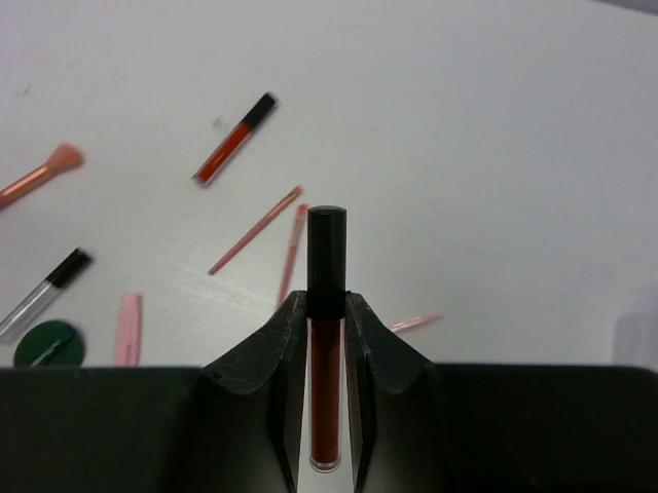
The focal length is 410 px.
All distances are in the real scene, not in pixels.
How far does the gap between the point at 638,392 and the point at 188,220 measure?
0.34 metres

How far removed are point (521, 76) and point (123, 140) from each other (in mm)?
372

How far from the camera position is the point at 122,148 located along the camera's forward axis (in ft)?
1.18

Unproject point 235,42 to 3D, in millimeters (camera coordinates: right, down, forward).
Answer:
(-87, -197, 392)

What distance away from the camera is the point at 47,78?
15.03 inches

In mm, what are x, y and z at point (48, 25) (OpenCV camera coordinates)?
(-277, -220, 401)

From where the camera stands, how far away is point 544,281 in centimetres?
32.0

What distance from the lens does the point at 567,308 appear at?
0.31m

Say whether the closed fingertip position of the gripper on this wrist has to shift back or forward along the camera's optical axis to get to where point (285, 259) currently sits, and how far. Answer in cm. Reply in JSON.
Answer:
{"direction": "forward", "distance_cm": 17.8}

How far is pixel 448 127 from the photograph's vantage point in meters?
0.36

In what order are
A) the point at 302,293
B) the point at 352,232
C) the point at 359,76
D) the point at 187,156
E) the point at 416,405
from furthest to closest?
the point at 359,76, the point at 187,156, the point at 352,232, the point at 302,293, the point at 416,405

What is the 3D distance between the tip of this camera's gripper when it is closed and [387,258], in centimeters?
18.5

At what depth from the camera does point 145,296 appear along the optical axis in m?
0.32

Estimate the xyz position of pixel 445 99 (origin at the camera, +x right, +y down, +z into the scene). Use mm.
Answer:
(111, -134, 371)

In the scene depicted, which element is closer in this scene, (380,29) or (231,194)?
(231,194)

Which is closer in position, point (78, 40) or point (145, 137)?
point (145, 137)

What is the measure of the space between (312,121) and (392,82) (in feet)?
0.28

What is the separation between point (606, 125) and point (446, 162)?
152 mm

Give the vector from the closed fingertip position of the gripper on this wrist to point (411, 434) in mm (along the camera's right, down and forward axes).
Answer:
(9, 0, -106)

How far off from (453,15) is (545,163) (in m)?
0.18

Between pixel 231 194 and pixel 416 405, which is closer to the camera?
pixel 416 405

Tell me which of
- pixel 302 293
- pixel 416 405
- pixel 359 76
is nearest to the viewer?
pixel 416 405

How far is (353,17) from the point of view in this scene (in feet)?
1.31

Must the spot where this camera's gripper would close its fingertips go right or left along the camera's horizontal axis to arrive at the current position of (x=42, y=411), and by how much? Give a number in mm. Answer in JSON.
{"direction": "left", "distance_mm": 23}

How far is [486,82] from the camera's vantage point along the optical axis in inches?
14.79

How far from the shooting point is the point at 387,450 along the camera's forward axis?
0.06 meters

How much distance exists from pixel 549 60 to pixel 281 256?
316mm
